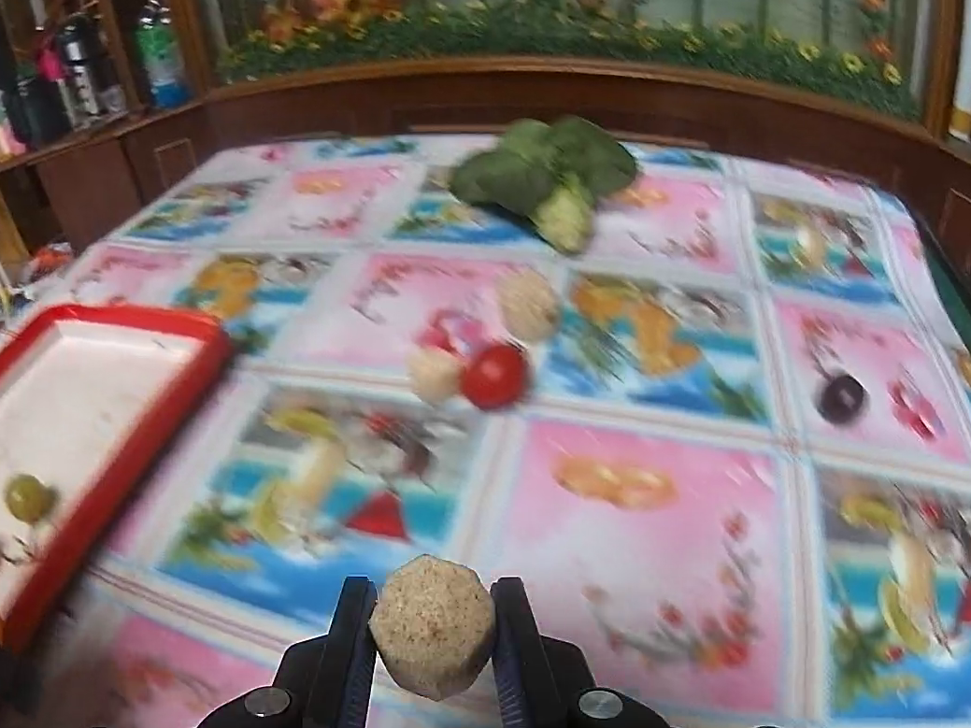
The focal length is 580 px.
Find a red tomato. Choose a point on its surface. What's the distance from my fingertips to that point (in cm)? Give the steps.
Where the fingertips would meet: pixel (430, 602), depth ≈ 12.9 cm
Red tomato: pixel (495, 379), depth ≈ 26.2 cm
Ahead = object depth - fingertip depth = 26.2 - 12.9 = 13.3 cm
Right of the fingertips ≈ 3.1 cm
Down from the fingertips ≈ -6.6 cm
Total distance = √(ahead² + right² + down²) = √(13.3² + 3.1² + (-6.6)²) = 15.2 cm
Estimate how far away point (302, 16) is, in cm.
104.8
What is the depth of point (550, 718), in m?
0.071
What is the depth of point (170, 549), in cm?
24.2
